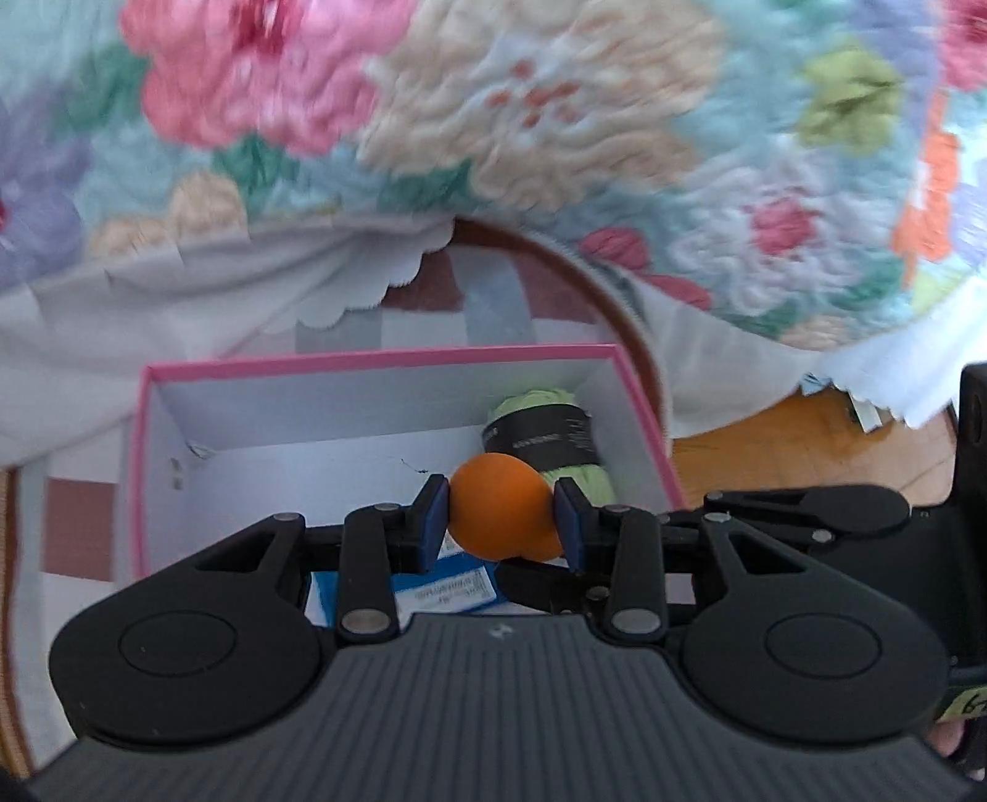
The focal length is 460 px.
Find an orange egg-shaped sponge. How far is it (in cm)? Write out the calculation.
Position in the image: (498, 496)
Opposite edges: (504, 454), (505, 558)
Size in the image = √((505 - 504)² + (558 - 454)²) = 104 px
Real size ≈ 3.4 cm
Depth = focal length × real size / size in the image = 460 × 3.4 / 104 = 15.0 cm
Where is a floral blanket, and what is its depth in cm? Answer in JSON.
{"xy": [779, 163], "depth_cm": 18.7}
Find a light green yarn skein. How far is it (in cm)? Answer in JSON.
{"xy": [591, 474], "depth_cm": 28.2}
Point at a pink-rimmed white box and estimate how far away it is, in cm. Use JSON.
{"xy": [234, 443], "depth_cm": 26.9}
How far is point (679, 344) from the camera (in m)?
0.33
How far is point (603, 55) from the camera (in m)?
0.15
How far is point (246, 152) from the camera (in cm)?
19.8
